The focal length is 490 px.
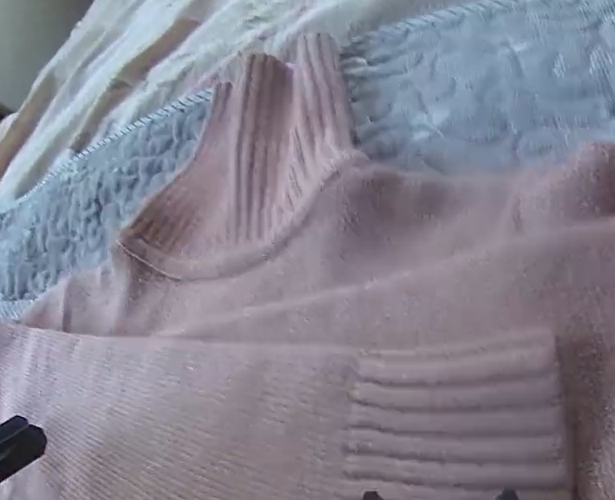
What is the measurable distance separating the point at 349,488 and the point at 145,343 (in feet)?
0.521

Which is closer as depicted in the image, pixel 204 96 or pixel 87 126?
pixel 204 96

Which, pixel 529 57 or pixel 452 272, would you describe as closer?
pixel 452 272

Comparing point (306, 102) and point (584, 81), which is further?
point (306, 102)

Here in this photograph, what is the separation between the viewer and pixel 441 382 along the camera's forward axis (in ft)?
0.445

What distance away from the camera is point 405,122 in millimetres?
240

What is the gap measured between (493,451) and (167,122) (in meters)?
0.356

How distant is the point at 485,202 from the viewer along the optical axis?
170mm

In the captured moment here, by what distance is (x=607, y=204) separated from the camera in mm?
125

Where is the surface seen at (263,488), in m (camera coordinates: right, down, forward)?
(-0.019, 0.085, 0.166)

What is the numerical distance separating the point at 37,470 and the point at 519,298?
11.72 inches

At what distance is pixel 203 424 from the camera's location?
0.201m

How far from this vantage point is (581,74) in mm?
187

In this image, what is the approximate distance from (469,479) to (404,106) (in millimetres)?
190

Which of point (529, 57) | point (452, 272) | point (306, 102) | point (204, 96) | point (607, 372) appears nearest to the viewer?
point (607, 372)

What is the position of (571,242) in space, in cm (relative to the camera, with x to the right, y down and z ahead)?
(7.3, -0.5, 12.5)

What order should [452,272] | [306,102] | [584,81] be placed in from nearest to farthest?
[452,272], [584,81], [306,102]

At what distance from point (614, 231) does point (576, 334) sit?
1.25 inches

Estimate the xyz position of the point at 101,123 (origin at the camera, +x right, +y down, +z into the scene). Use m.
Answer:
(-0.228, -0.146, 0.492)

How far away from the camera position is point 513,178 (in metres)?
0.167

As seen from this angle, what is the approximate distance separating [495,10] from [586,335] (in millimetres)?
215

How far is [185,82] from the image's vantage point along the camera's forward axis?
40.4 cm

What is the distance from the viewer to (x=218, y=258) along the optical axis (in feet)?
0.853
